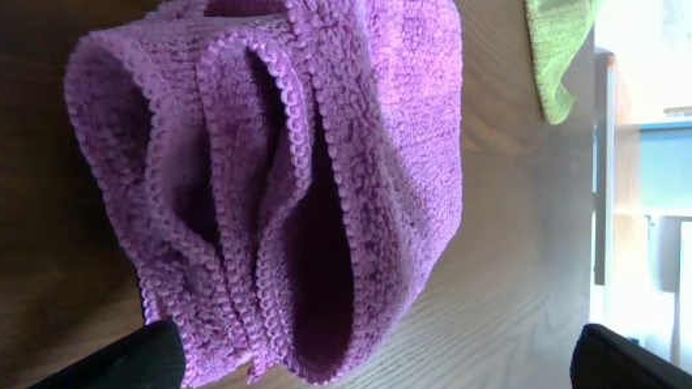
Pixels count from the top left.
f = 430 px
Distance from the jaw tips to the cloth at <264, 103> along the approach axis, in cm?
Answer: About 1.9 centimetres.
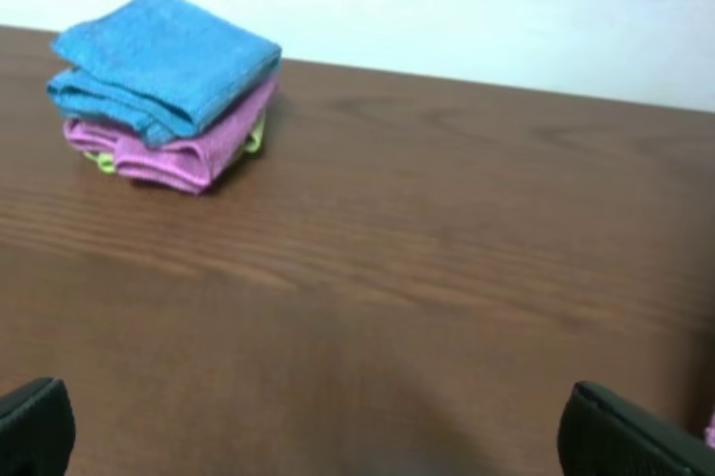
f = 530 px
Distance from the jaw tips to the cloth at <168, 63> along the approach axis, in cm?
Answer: About 31.6 centimetres.
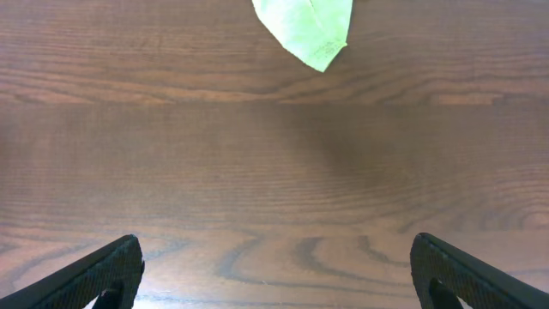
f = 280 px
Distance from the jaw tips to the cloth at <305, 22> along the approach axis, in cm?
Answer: About 37.5 centimetres.
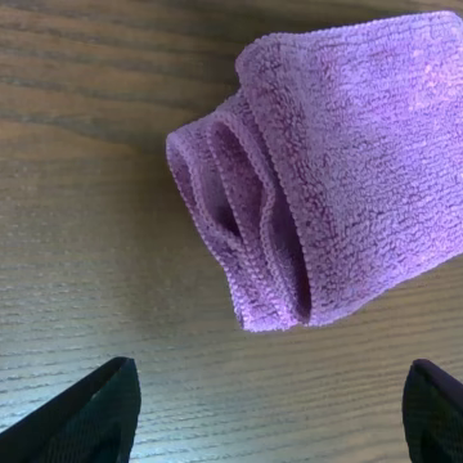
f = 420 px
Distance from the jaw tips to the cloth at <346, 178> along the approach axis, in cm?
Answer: About 7.1 centimetres.
